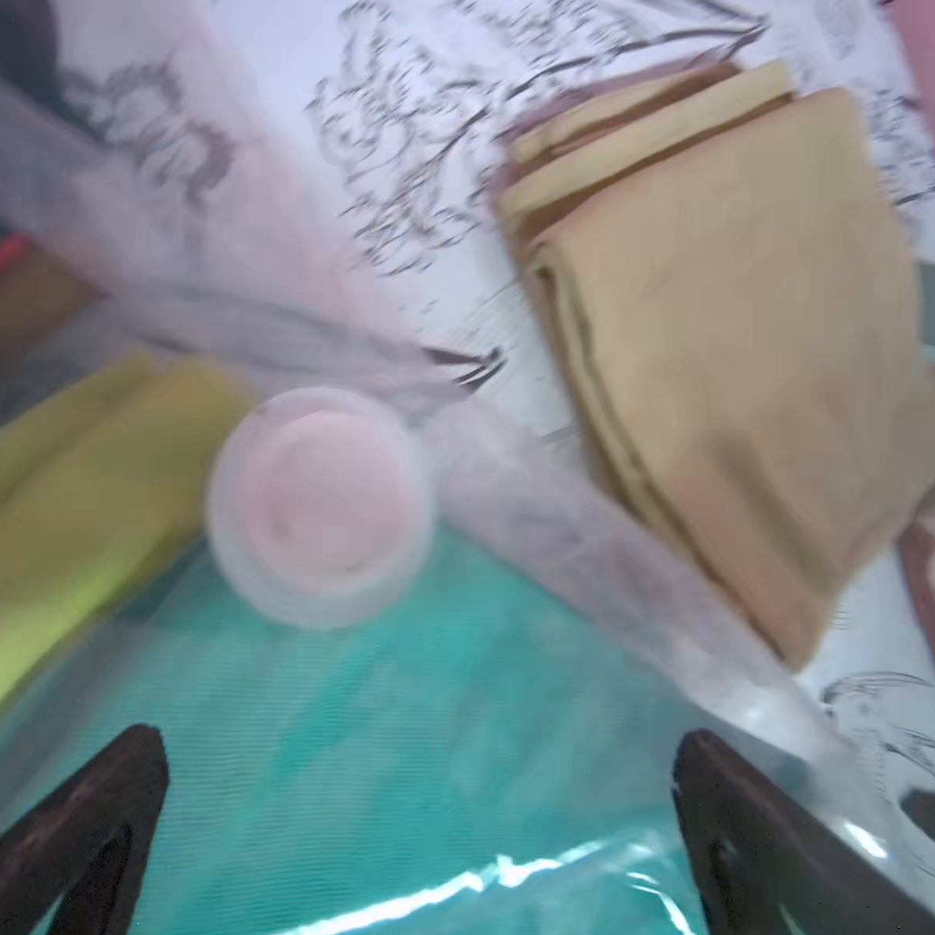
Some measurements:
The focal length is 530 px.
Q1. Hey, is the hand aimed at the vacuum bag at 267,267 to within about 5 centimetres?
A. Yes
B. No
A1. B

Q2. In the direction the gripper is pointing, how far off is the vacuum bag at 267,267?
A. 85 centimetres
B. 18 centimetres
C. 39 centimetres
A2. B

